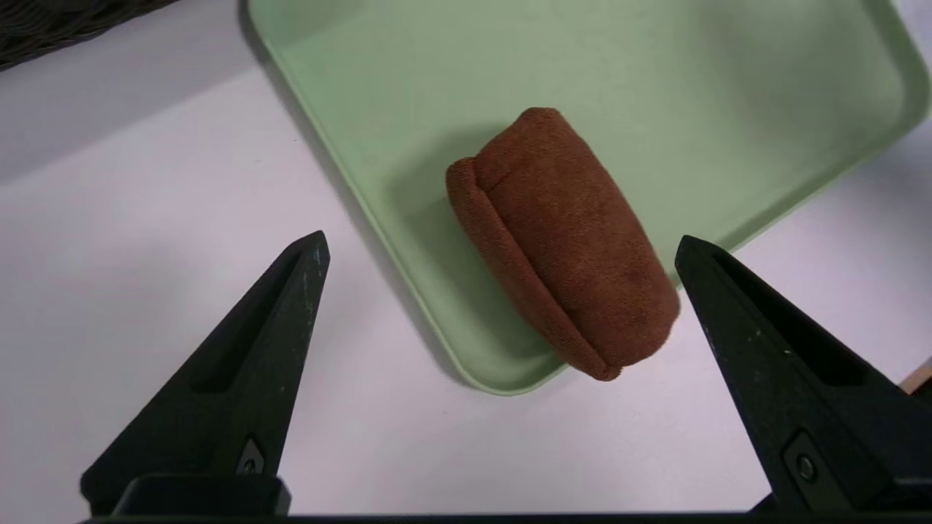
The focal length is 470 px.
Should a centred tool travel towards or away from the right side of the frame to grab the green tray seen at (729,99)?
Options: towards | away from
towards
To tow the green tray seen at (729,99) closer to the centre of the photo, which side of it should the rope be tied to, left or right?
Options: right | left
left
